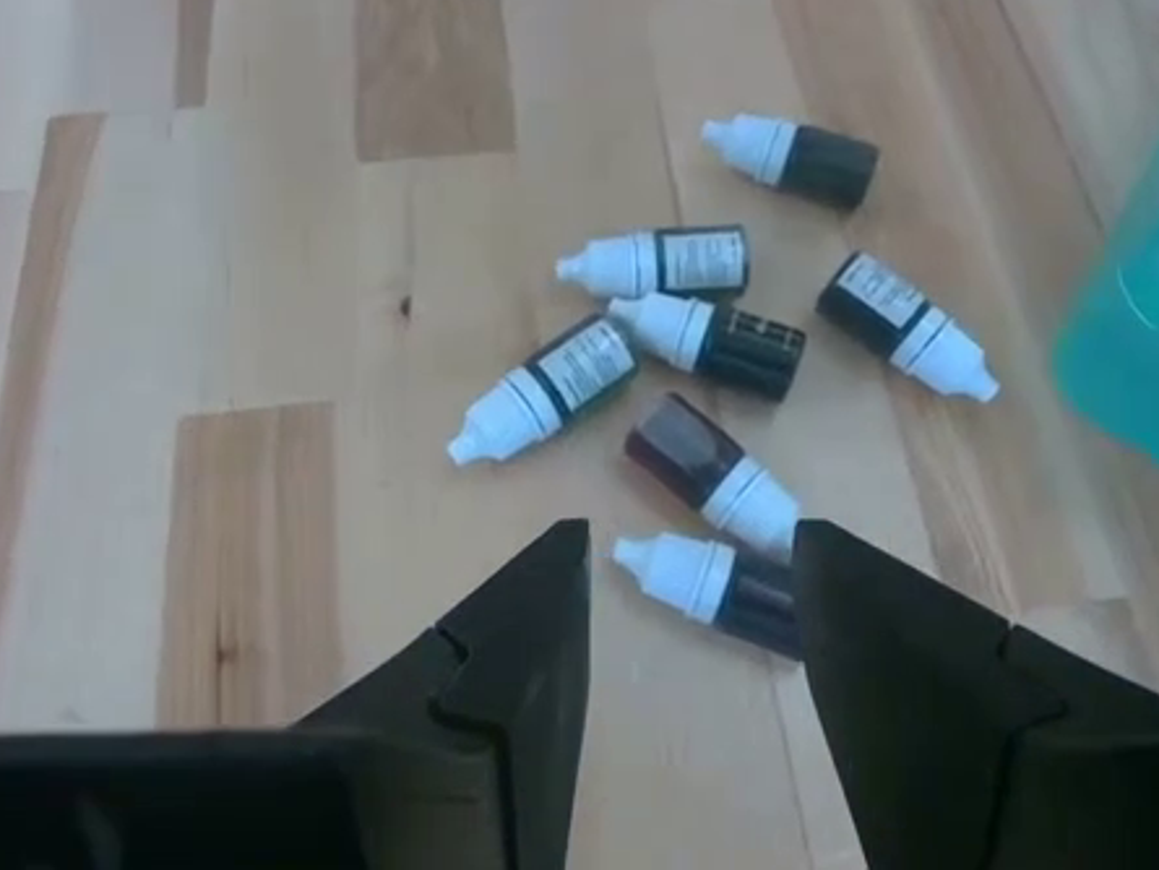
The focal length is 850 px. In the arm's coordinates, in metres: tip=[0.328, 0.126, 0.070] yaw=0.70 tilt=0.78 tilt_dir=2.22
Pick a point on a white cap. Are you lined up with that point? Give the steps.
White cap: pixel (681, 566)
Spot straight below the gripper: (641, 646)
Offset right in the image ≈ 0.007 m
Offset up in the image ≈ 0.015 m
Image right, in the arm's axes = (cos(yaw), sin(yaw)) = (cos(0.70), sin(0.70)) = (0.765, 0.644)
Image up, in the arm's axes = (-sin(yaw), cos(yaw)) = (-0.644, 0.765)
Move = offset right × image right + offset up × image up = 0.007 × (0.765, 0.644) + 0.015 × (-0.644, 0.765) = (-0.004, 0.016) m
Goal = tip + move = (0.328, 0.126) + (-0.004, 0.016) = (0.324, 0.142) m
Length of the move = √((-0.004)² + 0.016²) = 0.016 m
Lined up (within 0.02 m)? 0.016 < 0.02, so yes
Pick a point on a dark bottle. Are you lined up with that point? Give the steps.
Dark bottle: pixel (722, 345)
Spot straight below the gripper: (641, 646)
Offset right in the image ≈ 0.020 m
Offset up in the image ≈ 0.068 m
Image right, in the arm's axes = (cos(yaw), sin(yaw)) = (cos(0.70), sin(0.70)) = (0.765, 0.644)
Image up, in the arm's axes = (-sin(yaw), cos(yaw)) = (-0.644, 0.765)
Move = offset right × image right + offset up × image up = 0.020 × (0.765, 0.644) + 0.068 × (-0.644, 0.765) = (-0.028, 0.065) m
Goal = tip + move = (0.328, 0.126) + (-0.028, 0.065) = (0.300, 0.191) m
Length of the move = √((-0.028)² + 0.065²) = 0.071 m
Lined up (within 0.02 m)? 0.071 ≥ 0.02, so no
